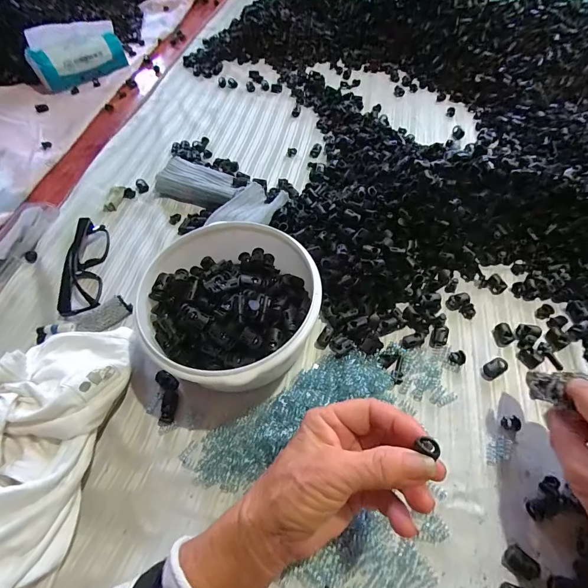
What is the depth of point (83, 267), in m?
0.408
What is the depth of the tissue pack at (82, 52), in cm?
67.4
